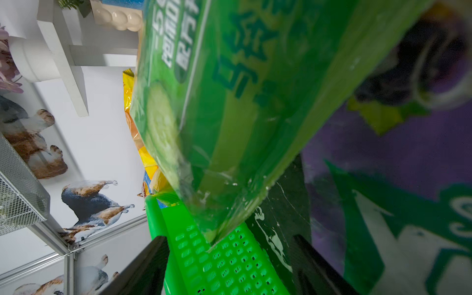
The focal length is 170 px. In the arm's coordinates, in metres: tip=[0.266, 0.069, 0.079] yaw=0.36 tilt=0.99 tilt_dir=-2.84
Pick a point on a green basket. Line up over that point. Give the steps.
Green basket: at (235, 269)
Spot straight below the gripper: (302, 199)
Error right in the picture ≈ -0.027 m
Error up in the picture ≈ -0.081 m
Picture right, in the arm's axes = (cos(yaw), sin(yaw)) = (cos(0.36), sin(0.36)) = (0.936, 0.352)
Picture up, in the arm's axes = (-sin(yaw), cos(yaw)) = (-0.352, 0.936)
Move = error right · picture right + error up · picture up = -0.027 · (0.936, 0.352) + (-0.081) · (-0.352, 0.936) = (0.003, -0.085) m
Goal = tip + move = (0.266, 0.069) + (0.003, -0.085) = (0.269, -0.016) m
Length of the move = √(0.003² + (-0.085)²) = 0.085 m
Lined up before the move (within 0.02 m)? 0.085 ≥ 0.02, so no
